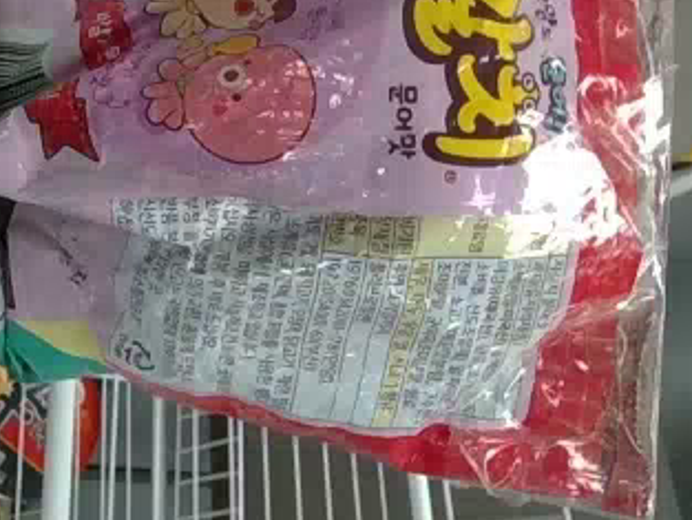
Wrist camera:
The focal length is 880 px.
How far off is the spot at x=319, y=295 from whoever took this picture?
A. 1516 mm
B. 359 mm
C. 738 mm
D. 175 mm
D
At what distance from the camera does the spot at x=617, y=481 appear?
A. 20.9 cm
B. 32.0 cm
A
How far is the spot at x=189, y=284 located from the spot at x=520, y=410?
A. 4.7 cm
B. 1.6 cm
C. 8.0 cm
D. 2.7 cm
C
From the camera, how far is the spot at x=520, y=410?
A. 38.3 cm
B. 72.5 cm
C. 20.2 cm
C
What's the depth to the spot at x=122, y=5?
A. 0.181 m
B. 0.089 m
A
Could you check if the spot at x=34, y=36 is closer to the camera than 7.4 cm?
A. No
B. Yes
A
